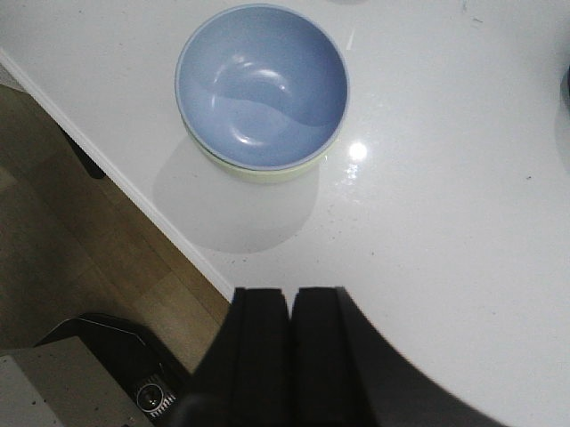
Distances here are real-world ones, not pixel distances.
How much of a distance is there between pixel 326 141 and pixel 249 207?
8.9cm

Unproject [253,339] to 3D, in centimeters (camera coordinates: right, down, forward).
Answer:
(-0.6, 2.9, 9.2)

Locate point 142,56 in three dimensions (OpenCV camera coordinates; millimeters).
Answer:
(-138, -144, 434)

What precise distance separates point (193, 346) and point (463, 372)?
2.483 ft

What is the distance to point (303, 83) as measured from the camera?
0.383 metres

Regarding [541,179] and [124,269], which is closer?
[541,179]

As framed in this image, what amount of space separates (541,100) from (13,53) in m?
0.519

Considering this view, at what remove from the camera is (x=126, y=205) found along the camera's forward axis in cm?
110.4

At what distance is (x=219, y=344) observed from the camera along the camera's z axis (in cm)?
9.1

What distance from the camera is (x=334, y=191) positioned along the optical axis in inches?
15.26

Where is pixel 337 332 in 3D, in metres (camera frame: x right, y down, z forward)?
(0.012, 0.029, 0.097)

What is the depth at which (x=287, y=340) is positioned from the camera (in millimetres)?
96

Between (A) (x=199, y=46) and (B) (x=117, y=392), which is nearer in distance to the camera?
(A) (x=199, y=46)

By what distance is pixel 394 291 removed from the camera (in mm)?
355

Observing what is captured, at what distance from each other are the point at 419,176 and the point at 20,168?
3.546 ft

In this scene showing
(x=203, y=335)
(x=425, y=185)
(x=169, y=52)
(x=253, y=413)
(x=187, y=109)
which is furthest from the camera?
(x=203, y=335)

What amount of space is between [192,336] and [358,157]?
735mm

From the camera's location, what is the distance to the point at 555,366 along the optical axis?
339 mm

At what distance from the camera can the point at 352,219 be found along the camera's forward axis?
378mm

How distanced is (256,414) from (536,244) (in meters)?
0.377

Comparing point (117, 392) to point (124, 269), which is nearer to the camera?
point (117, 392)

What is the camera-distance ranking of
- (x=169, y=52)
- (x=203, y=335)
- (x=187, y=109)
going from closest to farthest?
(x=187, y=109) < (x=169, y=52) < (x=203, y=335)

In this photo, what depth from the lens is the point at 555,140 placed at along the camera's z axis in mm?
423
